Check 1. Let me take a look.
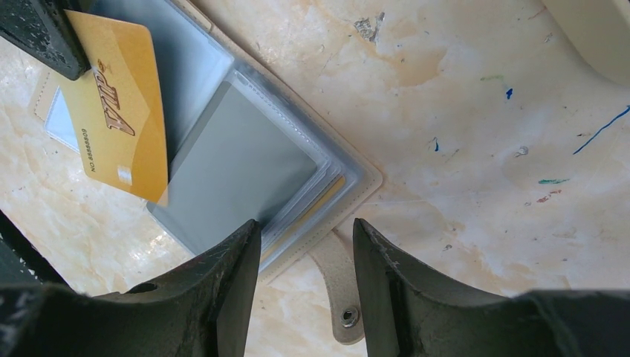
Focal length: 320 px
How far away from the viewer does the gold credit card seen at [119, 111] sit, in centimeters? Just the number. 14
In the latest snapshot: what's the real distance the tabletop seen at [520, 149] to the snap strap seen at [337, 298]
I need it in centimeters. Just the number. 11
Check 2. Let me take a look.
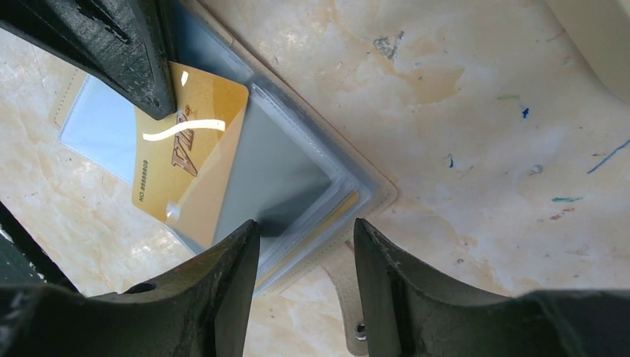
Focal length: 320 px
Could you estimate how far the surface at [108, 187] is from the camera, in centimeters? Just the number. 19
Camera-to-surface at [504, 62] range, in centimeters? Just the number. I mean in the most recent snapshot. 12
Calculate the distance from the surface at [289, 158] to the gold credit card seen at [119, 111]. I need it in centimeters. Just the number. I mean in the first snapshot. 8
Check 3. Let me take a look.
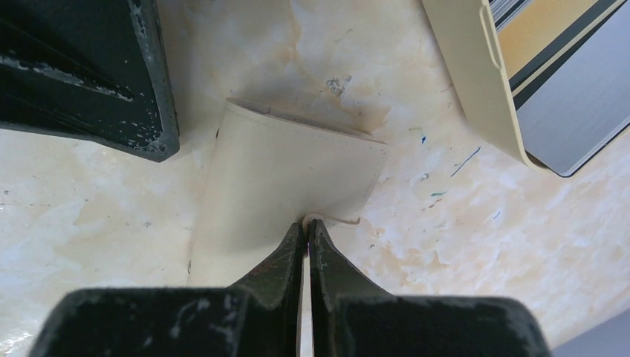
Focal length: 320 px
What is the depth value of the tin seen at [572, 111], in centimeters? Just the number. 15
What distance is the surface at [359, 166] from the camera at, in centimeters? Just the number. 14
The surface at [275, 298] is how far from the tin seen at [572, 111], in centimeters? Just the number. 17
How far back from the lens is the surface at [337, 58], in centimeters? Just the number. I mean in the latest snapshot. 14
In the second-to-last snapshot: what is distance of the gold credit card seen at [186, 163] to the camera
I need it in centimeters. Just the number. 15
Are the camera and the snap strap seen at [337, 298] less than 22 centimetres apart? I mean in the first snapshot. Yep
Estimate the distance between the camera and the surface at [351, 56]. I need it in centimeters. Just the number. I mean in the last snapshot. 14
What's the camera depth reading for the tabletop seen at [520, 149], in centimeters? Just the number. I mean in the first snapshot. 14
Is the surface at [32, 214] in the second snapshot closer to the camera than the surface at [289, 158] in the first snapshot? Nope
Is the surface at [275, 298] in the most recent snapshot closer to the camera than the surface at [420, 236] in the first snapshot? Yep
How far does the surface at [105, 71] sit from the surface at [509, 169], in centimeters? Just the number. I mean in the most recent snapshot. 23
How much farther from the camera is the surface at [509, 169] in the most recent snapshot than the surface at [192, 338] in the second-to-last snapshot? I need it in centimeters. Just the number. 15
